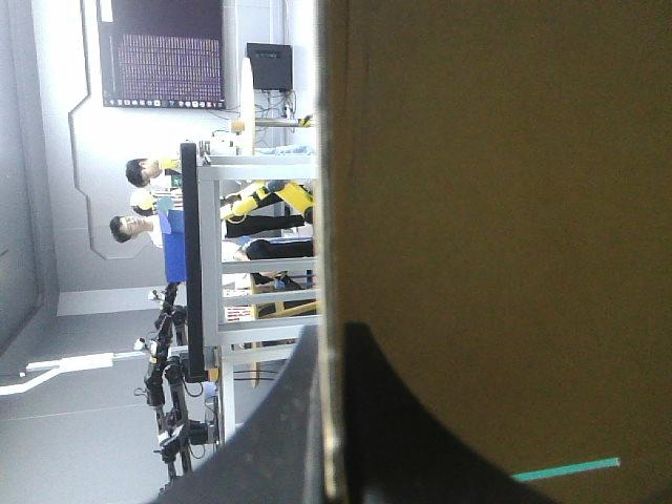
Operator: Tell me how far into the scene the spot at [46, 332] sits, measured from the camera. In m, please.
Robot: 4.56 metres.
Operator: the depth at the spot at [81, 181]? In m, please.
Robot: 4.80 metres.
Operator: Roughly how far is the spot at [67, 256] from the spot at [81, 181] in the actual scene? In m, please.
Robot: 0.72 metres.
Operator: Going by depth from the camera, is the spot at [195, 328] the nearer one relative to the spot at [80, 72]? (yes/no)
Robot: Yes.
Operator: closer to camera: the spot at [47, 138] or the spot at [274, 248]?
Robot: The spot at [274, 248].
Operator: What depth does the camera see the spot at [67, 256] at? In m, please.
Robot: 4.87 metres.
